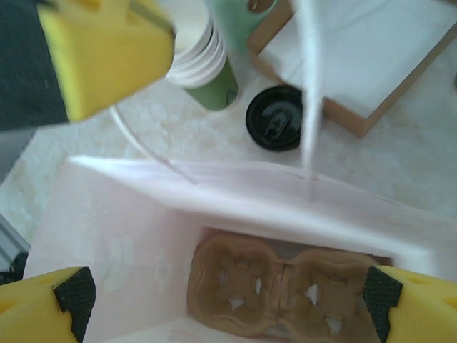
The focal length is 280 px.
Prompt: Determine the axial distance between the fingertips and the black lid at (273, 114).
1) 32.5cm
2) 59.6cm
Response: 1

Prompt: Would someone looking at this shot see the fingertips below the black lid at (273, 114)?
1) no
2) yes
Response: 2

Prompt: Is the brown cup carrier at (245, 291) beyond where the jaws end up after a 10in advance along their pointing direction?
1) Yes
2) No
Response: 2

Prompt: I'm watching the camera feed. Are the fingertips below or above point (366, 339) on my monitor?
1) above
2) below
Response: 1

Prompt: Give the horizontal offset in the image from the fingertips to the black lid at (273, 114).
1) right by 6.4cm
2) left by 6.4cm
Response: 1

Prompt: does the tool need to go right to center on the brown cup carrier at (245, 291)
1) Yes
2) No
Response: 1

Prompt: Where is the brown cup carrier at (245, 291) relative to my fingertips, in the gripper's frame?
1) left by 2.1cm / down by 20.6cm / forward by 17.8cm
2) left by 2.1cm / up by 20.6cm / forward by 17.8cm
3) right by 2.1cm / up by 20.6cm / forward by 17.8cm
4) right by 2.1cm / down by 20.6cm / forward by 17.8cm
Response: 4

